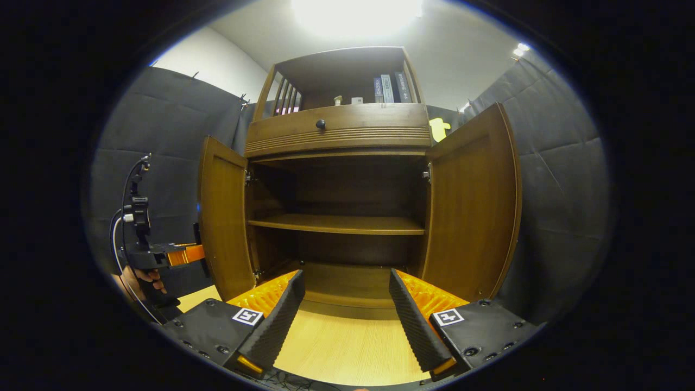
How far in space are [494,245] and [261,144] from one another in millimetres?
594

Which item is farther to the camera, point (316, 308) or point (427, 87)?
point (427, 87)

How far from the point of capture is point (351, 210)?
0.769 metres

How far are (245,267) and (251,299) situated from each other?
0.462 meters

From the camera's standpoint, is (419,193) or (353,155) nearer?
(353,155)

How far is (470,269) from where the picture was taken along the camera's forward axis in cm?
19.6

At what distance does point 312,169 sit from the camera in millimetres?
771

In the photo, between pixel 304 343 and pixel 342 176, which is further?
pixel 342 176

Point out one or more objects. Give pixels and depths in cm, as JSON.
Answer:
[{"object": "drawer", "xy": [336, 130], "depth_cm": 42.0}]

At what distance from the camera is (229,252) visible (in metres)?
0.393

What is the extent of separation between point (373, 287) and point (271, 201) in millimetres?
530

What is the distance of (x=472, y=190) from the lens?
0.202m

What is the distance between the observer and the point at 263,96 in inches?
19.46

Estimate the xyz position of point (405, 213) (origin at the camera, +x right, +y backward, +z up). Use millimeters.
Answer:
(264, -729, -3)

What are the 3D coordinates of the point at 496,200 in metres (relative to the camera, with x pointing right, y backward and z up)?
(0.171, -0.146, 0.015)

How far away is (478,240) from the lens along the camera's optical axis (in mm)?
187

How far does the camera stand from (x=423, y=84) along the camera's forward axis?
40.02 inches

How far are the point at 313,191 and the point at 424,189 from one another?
0.493 meters
